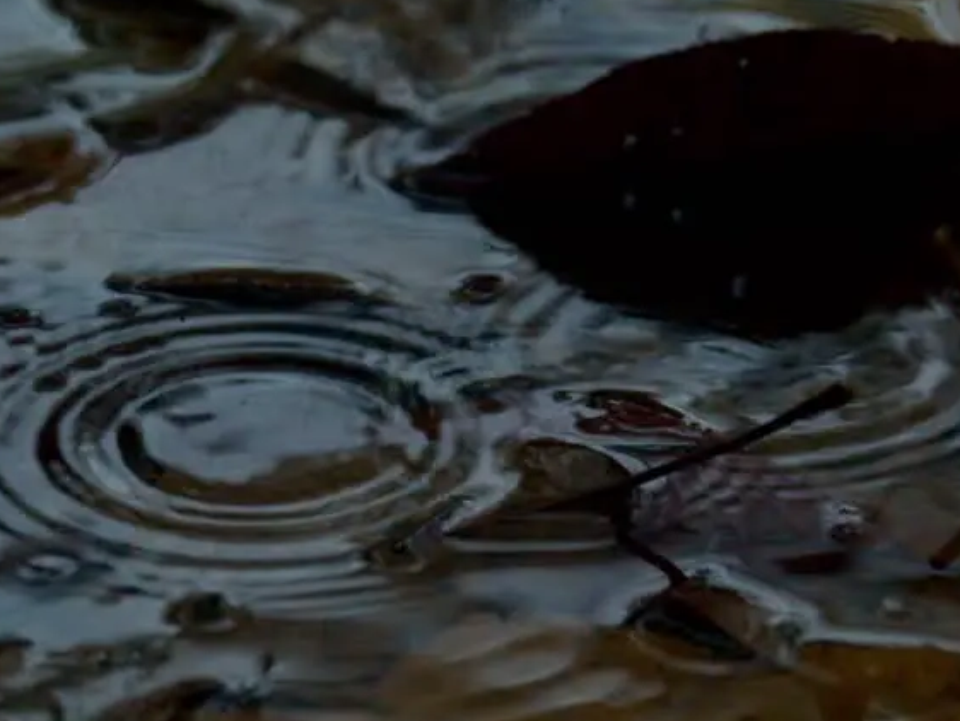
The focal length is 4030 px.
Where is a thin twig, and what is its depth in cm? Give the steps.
Pixel: (701, 455)
Endpoints: (528, 511), (851, 392)
Span in the image = √((851 − 528)² + (511 − 392)²) = 344 px
Actual span ≈ 3.2 cm
Depth = focal length × actual span / span in the image = 4030 × 3.2 / 344 = 37.5 cm
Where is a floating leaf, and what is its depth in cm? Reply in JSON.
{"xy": [781, 175], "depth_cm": 42.4}
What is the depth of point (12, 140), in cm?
43.6
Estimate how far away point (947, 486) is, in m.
0.379
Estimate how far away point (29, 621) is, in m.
0.359
